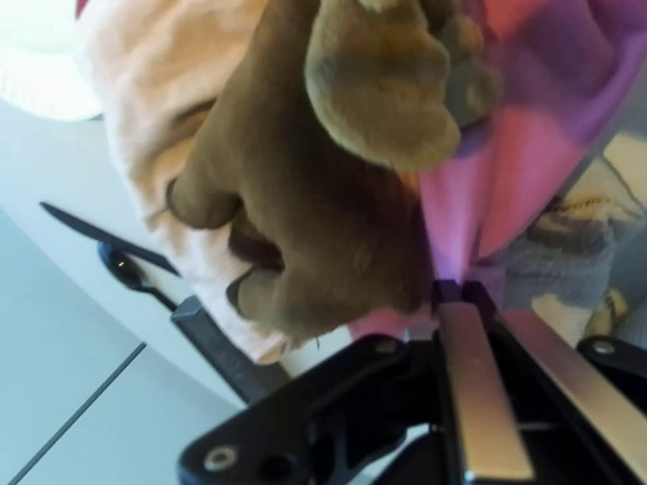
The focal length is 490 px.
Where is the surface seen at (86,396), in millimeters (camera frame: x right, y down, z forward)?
(-367, 241, 810)

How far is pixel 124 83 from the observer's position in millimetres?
204

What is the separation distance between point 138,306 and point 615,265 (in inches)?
17.72

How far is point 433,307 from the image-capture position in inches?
6.08

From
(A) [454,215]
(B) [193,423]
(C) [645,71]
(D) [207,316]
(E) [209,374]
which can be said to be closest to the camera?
(A) [454,215]

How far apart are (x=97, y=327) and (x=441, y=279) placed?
2.800ft

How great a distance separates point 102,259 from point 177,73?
0.329 m

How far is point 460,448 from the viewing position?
0.246ft

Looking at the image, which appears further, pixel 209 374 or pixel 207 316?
pixel 209 374

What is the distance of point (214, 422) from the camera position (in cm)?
79.4

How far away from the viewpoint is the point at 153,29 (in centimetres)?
19.8

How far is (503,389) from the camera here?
0.306 ft

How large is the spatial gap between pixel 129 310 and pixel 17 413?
38.3 centimetres

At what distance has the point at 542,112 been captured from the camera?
0.503 ft

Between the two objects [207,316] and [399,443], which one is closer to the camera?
[399,443]

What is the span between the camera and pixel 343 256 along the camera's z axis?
149 millimetres

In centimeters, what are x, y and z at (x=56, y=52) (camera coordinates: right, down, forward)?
(-17.7, -12.7, 34.9)

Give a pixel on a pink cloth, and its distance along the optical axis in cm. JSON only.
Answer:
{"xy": [528, 155], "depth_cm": 15.3}
